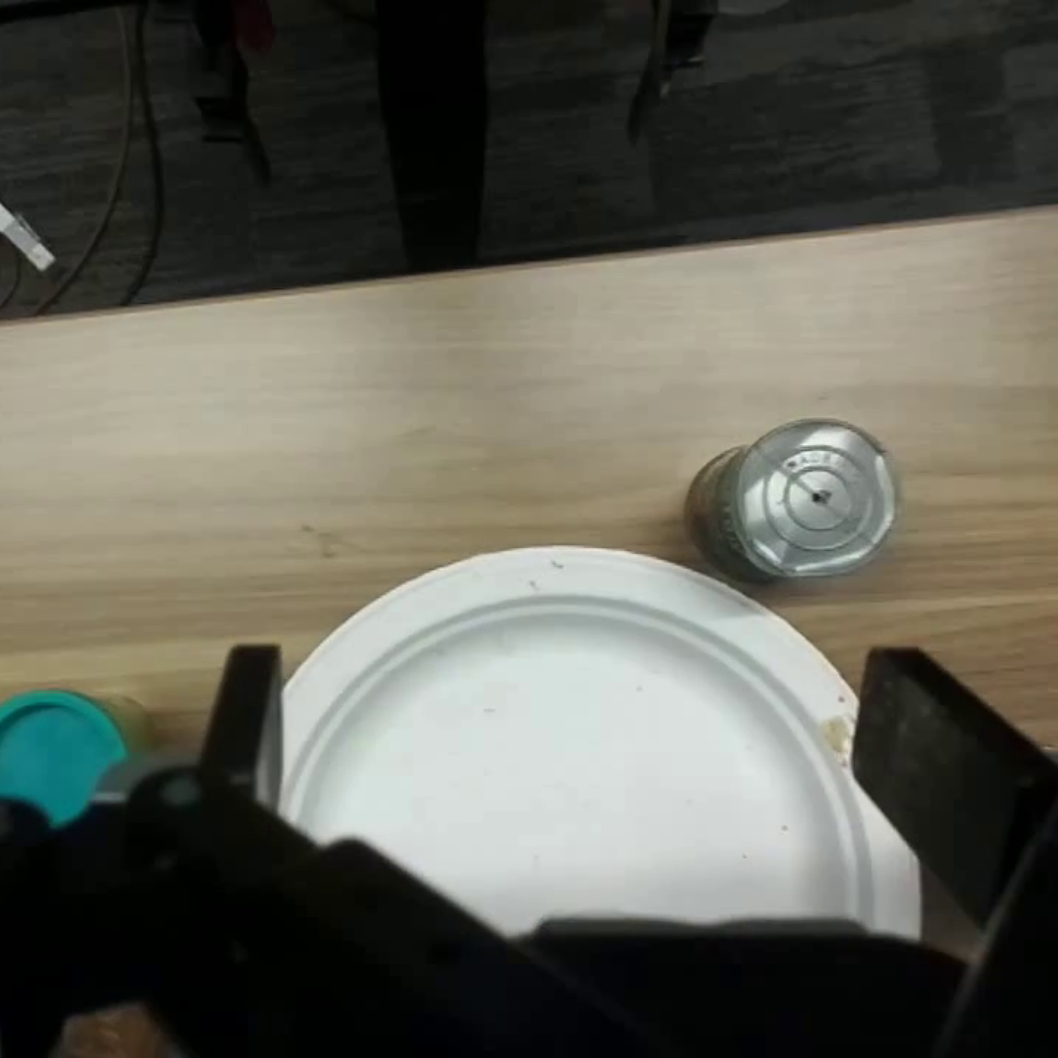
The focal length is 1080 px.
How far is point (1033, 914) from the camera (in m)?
0.089
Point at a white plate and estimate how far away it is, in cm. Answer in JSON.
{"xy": [588, 766], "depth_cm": 36.0}
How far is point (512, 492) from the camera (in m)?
0.369
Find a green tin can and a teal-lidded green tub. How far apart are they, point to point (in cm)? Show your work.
Green tin can: at (801, 498), depth ≈ 29.8 cm
Teal-lidded green tub: at (49, 754), depth ≈ 32.8 cm
Difference across the image ≈ 23.0 cm
Depth difference = 32.8 − 29.8 = 3.0 cm
Straight-line distance = √(difference across the image² + depth difference²) = √(23.0² + 3.0²) = 23.2 cm
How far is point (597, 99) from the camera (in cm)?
143.5
